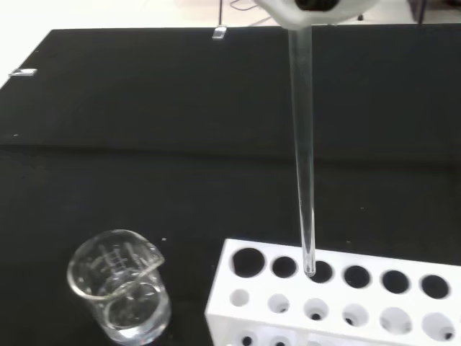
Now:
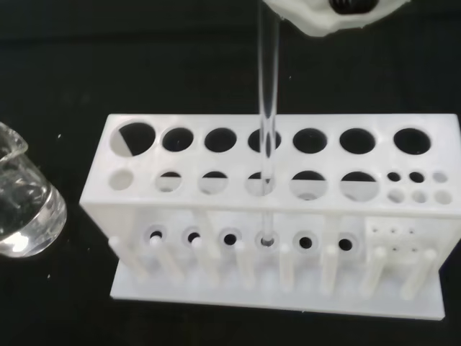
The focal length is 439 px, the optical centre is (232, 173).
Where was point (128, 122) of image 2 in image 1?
[243, 247]
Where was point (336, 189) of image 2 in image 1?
[420, 329]
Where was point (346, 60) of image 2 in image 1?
[409, 198]
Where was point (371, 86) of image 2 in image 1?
[432, 224]
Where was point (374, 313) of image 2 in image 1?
out of view
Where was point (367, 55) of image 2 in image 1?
[428, 195]
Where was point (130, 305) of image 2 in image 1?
out of view
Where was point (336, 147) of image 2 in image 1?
[418, 290]
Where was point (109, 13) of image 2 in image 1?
[204, 135]
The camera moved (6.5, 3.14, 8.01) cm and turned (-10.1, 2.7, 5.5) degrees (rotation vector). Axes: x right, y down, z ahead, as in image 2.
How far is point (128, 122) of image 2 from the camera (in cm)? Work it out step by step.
Match in image 1: (243, 247)
Lens distortion: small
Corrected for the turn = (243, 247) rotated by (10.1, -2.7, -5.5) degrees = (226, 169)
Disparity in x = 226 - 128 = 98 px
Pixels from centre = 226 - 232 = -6 px
Depth = (focal length * move right - pixels from centre * move ahead) / disparity = (439 * 6.5 - (-6) * 8.01) / 98 = (2853.5 - (-48.06)) / 98 = 2901.56 / 98 = 29.6 cm
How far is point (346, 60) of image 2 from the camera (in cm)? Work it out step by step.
Match in image 1: (409, 198)
Lens distortion: small
Corrected for the turn = (409, 198) rotated by (10.1, -2.7, -5.5) degrees = (385, 105)
Disparity in y = 105 - 60 = 45 px
Pixels from centre = 105 - 173 = -68 px
Depth = (focal length * move down - pixels from centre * move ahead) / disparity = (439 * 3.14 - (-68) * 8.01) / 45 = (1378.46 - (-544.68)) / 45 = 1923.14 / 45 = 42.7 cm
